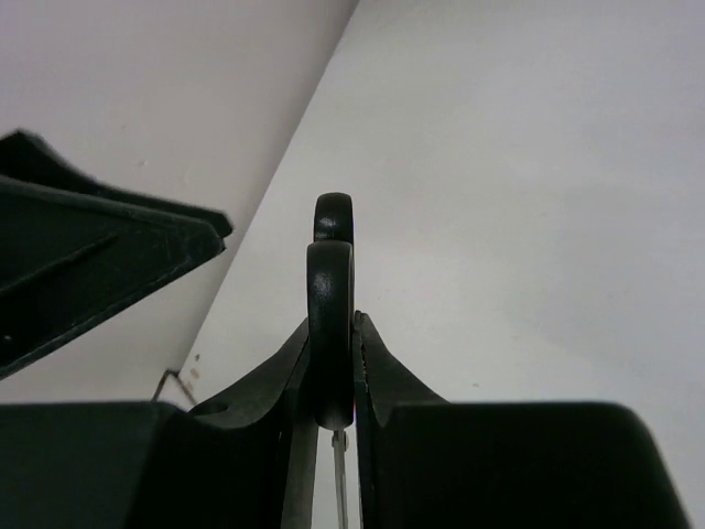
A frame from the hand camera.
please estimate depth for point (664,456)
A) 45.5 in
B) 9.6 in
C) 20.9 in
B) 9.6 in
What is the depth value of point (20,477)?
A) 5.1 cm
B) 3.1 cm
B) 3.1 cm
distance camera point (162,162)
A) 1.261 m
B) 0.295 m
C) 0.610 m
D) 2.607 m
C) 0.610 m
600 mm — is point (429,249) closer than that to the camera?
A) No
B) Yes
B) Yes
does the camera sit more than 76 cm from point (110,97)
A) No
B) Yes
A) No
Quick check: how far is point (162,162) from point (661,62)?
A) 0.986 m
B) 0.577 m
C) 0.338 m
B) 0.577 m
